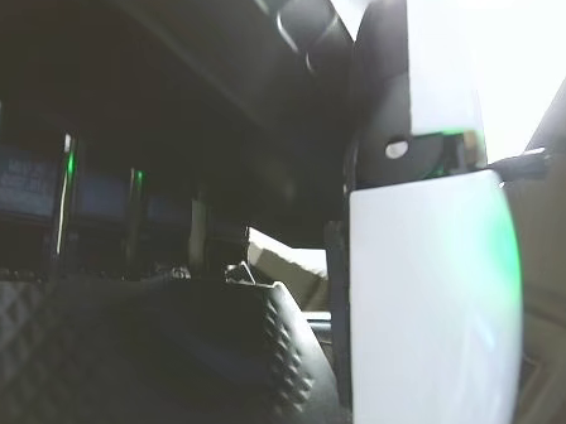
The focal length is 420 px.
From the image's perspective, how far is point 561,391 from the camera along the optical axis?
1660 millimetres

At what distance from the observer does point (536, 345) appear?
172.6 centimetres

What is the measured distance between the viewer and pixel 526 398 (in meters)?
1.70

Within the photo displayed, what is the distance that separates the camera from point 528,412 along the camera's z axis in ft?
5.51

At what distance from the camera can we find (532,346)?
1.73 meters
